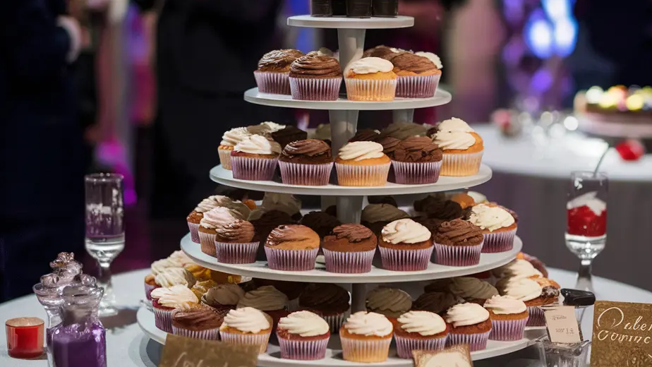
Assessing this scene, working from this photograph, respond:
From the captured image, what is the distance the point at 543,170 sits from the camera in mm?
4085

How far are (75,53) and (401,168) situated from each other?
236cm

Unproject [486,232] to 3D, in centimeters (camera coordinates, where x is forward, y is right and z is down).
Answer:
(227, 36, 11)

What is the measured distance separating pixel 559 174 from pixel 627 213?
0.99 ft

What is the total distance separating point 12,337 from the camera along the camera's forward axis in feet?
7.37

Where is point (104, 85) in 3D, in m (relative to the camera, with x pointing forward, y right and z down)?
(8.05, -1.72, -0.77)

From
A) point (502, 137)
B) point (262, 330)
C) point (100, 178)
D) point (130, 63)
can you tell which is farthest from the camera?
point (130, 63)

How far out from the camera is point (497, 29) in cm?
983

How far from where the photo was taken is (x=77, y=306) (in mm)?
2016

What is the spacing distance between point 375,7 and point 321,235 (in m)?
0.51

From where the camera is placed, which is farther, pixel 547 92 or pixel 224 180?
pixel 547 92

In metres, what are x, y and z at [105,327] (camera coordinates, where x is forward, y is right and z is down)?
(2.50, -0.53, 0.35)

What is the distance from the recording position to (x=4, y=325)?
98.1 inches

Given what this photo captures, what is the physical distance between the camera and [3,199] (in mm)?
3951

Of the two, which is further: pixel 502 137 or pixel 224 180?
pixel 502 137

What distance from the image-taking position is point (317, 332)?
199 cm

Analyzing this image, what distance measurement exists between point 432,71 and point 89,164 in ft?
8.48

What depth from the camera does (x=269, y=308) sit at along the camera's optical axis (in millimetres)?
2141

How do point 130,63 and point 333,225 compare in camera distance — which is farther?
point 130,63

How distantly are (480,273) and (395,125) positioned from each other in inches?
15.8

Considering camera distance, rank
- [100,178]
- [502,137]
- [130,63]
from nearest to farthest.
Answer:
[100,178]
[502,137]
[130,63]

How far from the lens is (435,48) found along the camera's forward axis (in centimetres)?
585

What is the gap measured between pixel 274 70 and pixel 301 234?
39 centimetres
